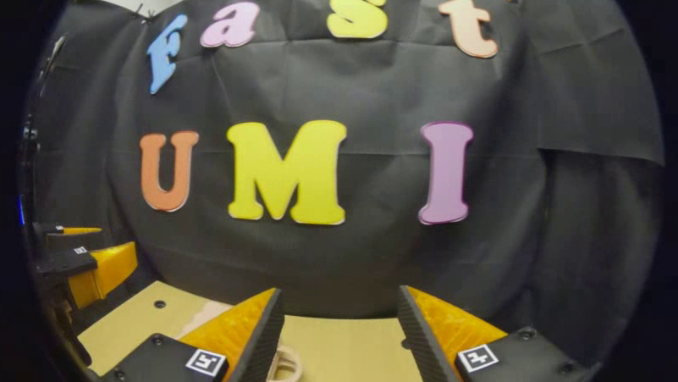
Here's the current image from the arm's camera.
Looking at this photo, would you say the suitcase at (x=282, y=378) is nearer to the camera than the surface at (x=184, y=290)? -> Yes
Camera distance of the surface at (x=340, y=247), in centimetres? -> 82.3 cm
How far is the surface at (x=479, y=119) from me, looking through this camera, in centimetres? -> 77.4 cm
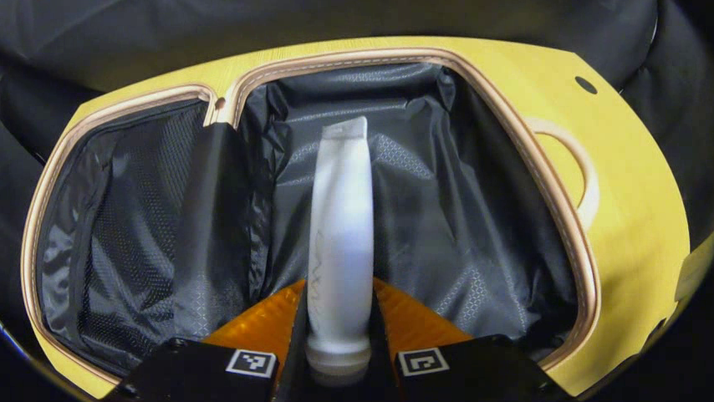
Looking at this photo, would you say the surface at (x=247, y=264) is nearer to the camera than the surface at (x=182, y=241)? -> No
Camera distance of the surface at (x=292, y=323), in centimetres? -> 9.9 cm
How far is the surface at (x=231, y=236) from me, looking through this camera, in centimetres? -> 14.7 cm
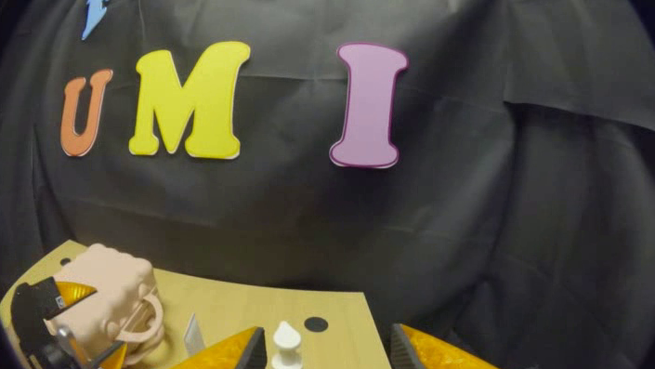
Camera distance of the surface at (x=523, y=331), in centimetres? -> 67.1 cm
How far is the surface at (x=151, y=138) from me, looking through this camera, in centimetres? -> 69.8 cm
